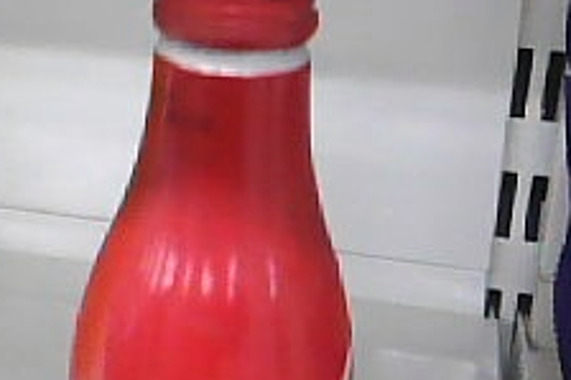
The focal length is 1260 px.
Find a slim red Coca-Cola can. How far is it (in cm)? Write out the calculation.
Position in the image: (212, 378)
Endpoints: (77, 326), (350, 337)
Apparent size = √((350 - 77)² + (337 - 326)²) = 273 px
Physical size ≈ 5.0 cm
Depth = focal length × physical size / apparent size = 1260 × 5.0 / 273 = 23.1 cm
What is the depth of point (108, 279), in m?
0.23
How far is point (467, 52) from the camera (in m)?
0.49
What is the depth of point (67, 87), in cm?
52.3
